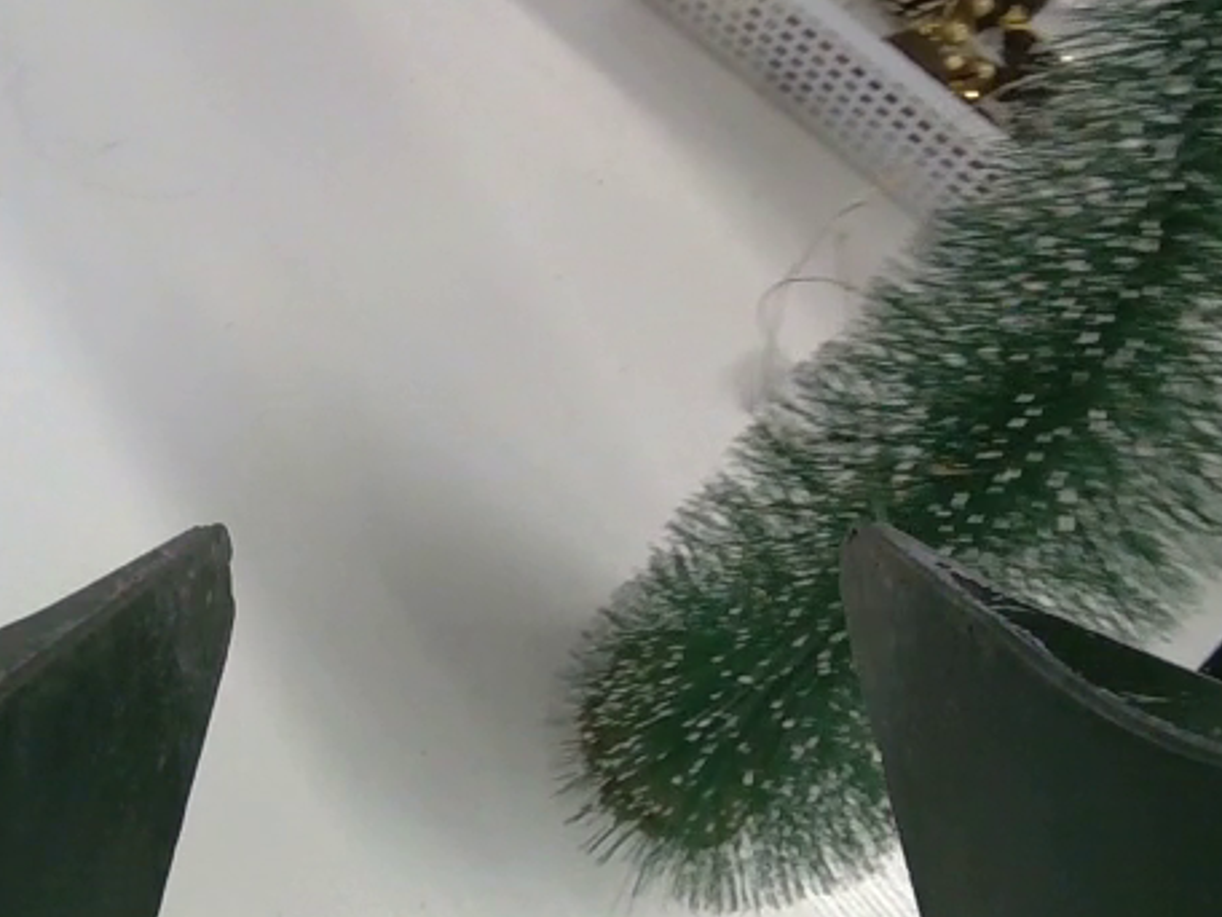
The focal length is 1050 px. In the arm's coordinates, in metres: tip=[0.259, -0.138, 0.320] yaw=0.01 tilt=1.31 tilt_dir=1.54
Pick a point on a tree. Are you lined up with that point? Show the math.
Tree: at (1078, 395)
Where the gripper would land if lowered straight down: (423, 774)
Gap right in the image ≈ 0.111 m
Gap up in the image ≈ 0.043 m
Image right, in the arm's axes = (cos(yaw), sin(yaw)) = (cos(0.01), sin(0.01)) = (1.000, 0.010)
Image up, in the arm's axes = (-sin(yaw), cos(yaw)) = (-0.010, 1.000)
Move = gap right × image right + gap up × image up = 0.111 × (1.000, 0.010) + 0.043 × (-0.010, 1.000) = (0.111, 0.044) m
Target = tip + move = (0.259, -0.138) + (0.111, 0.044) = (0.370, -0.094) m
Length of the move = √(0.111² + 0.044²) = 0.119 m
Lined up (within 0.02 m)? 0.119 ≥ 0.02, so no
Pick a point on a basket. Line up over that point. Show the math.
Basket: at (786, 6)
Where the gripper would land if lowered straight down: (423, 774)
Gap right in the image ≈ 0.158 m
Gap up in the image ≈ 0.349 m
Image right, in the arm's axes = (cos(yaw), sin(yaw)) = (cos(0.01), sin(0.01)) = (1.000, 0.010)
Image up, in the arm's axes = (-sin(yaw), cos(yaw)) = (-0.010, 1.000)
Move = gap right × image right + gap up × image up = 0.158 × (1.000, 0.010) + 0.349 × (-0.010, 1.000) = (0.155, 0.351) m
Target = tip + move = (0.259, -0.138) + (0.155, 0.351) = (0.414, 0.213) m
Length of the move = √(0.155² + 0.351²) = 0.384 m
Already lined up (within 0.02 m)? 0.384 ≥ 0.02, so no
